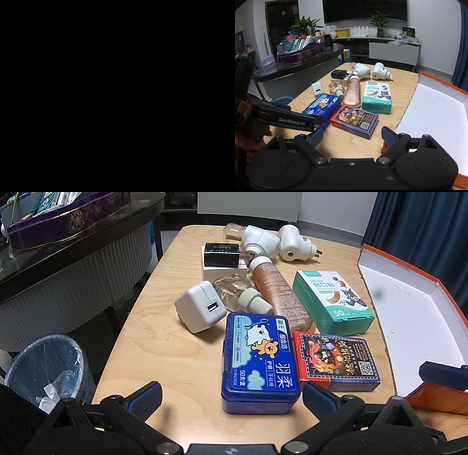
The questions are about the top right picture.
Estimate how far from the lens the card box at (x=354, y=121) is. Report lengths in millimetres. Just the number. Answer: 194
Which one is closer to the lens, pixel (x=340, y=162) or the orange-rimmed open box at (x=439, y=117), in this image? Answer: pixel (x=340, y=162)
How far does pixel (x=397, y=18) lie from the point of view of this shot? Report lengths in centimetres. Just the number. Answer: 109.0
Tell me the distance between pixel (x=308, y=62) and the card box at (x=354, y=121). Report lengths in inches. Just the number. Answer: 14.3
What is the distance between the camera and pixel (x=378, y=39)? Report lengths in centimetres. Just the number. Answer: 117.5
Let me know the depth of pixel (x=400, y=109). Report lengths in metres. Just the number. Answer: 0.241
